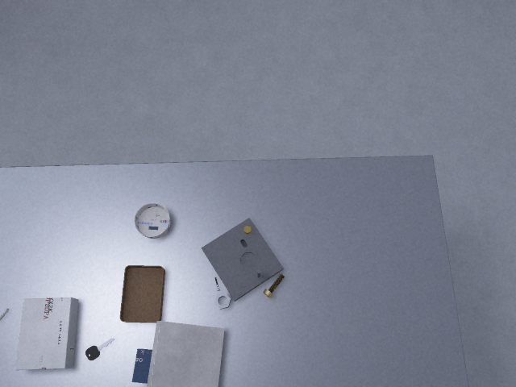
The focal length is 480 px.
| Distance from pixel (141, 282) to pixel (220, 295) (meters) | 0.150 |
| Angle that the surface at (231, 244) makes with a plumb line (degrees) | 90 |
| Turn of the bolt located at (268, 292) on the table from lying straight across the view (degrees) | 51 |
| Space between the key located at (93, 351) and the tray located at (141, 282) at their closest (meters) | 0.033 |
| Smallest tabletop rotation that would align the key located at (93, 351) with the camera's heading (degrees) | 56 |
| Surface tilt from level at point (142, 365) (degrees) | 0 |
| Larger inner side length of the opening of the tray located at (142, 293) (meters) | 0.097 |
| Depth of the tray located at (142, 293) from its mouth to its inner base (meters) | 0.015 |
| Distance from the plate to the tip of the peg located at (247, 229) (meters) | 0.009 |
